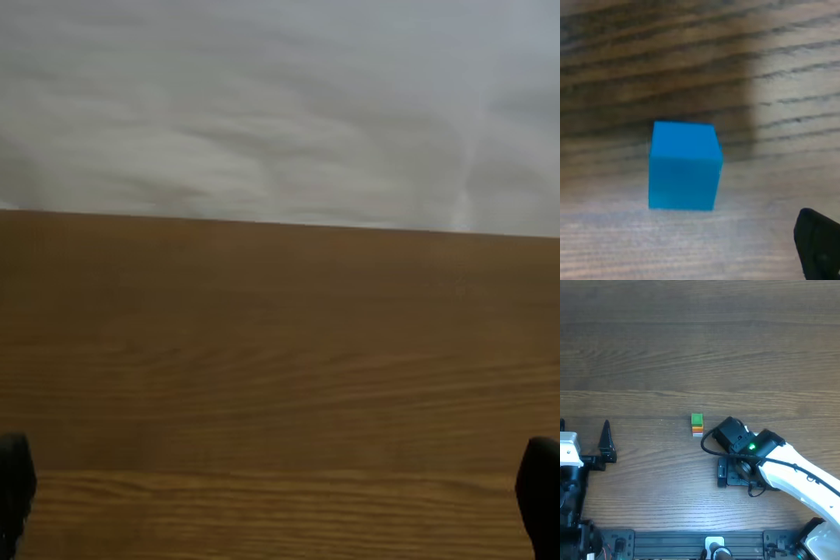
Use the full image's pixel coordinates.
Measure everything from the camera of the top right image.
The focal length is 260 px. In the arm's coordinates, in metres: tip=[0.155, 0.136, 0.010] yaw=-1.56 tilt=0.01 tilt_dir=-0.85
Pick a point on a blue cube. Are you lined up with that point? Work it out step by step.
Blue cube: at (684, 175)
Where the gripper would land: (670, 177)
Error right in the image ≈ 0.004 m
Error up in the image ≈ 0.021 m
Image right, in the arm's axes = (cos(yaw), sin(yaw)) = (cos(-1.56), sin(-1.56)) = (0.011, -1.000)
Image up, in the arm's axes = (-sin(yaw), cos(yaw)) = (1.000, 0.011)
Move = error right × image right + error up × image up = 0.004 × (0.011, -1.000) + 0.021 × (1.000, 0.011) = (0.021, -0.004) m
Goal = tip + move = (0.155, 0.136) + (0.021, -0.004) = (0.176, 0.132) m
Distance to move = √(0.021² + (-0.004)²) = 0.021 m
Lined up (within 0.02 m)? 0.021 ≥ 0.02, so no
